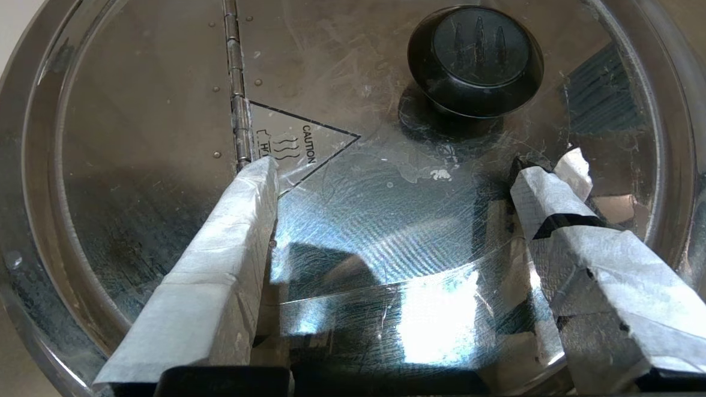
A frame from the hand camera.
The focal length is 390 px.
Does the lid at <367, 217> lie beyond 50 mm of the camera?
Yes.
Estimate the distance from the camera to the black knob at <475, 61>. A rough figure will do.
About 85 mm.
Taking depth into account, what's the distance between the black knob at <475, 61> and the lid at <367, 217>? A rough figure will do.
About 44 mm.
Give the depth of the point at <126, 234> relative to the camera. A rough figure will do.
About 91 mm.
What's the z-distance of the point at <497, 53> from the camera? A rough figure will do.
About 85 mm.
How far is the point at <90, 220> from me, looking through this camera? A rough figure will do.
About 89 mm.
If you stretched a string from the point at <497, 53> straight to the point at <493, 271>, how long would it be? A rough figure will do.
About 50 mm.
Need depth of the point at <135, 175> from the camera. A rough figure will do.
About 96 mm.
